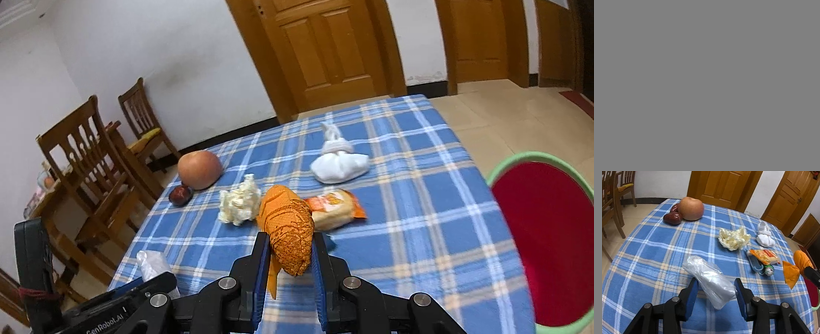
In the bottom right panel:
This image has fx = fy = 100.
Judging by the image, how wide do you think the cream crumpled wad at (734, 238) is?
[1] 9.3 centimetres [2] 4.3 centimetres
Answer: [2]
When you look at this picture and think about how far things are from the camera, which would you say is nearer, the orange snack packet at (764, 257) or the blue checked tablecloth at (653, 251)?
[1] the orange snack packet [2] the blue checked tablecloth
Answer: [2]
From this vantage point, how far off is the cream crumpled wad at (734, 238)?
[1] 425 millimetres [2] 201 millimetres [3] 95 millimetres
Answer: [2]
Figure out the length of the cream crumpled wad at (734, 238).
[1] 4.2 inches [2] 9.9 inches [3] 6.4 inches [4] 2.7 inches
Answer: [4]
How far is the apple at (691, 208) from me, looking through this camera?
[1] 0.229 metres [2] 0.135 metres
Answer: [1]
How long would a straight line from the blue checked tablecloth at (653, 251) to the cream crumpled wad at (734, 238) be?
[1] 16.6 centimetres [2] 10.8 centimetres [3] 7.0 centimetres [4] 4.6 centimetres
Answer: [1]
